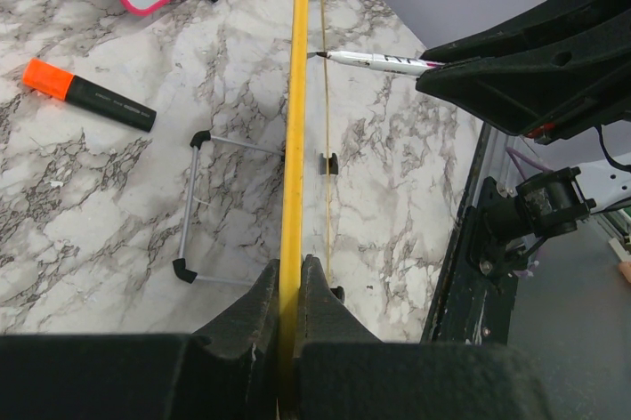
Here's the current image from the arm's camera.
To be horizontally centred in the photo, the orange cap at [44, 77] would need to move right.
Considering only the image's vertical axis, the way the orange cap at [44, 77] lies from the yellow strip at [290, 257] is up.
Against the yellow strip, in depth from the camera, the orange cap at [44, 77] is farther.
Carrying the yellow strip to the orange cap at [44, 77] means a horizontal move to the left in the frame.
